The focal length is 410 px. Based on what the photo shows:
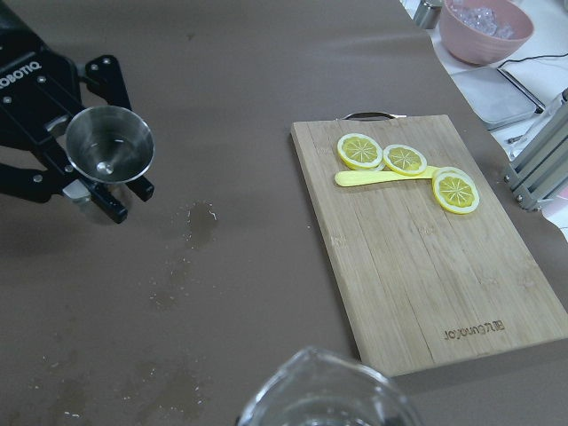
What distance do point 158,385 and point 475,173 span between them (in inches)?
17.83

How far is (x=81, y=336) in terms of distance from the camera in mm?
371

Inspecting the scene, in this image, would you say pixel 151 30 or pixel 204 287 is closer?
pixel 204 287

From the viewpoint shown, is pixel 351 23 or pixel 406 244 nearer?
pixel 406 244

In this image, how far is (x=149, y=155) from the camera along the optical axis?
24.3 centimetres

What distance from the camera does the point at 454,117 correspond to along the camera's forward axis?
62.6 centimetres

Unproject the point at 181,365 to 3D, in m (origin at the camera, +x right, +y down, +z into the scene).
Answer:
(-0.094, 0.139, 0.371)

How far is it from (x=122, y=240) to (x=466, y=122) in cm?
51.3

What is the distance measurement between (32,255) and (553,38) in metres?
1.203

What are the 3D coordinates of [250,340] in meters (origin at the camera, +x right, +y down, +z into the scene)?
(-0.033, 0.123, 0.393)

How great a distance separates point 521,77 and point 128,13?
805mm

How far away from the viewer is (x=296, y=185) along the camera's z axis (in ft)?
1.667

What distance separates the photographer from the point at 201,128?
53.8 cm

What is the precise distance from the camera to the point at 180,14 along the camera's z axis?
67.5 centimetres

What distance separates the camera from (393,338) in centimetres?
39.7

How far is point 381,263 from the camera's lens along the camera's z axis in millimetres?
443

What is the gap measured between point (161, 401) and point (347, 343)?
0.180 m

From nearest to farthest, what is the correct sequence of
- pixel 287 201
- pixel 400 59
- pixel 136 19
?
pixel 287 201, pixel 136 19, pixel 400 59

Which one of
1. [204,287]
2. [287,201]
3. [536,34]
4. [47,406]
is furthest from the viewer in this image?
[536,34]

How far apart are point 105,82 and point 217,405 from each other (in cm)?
27.9

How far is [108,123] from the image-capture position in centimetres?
24.7

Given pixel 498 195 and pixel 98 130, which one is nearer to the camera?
pixel 98 130

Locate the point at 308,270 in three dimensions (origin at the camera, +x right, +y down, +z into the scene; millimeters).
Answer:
(25, 63, 444)
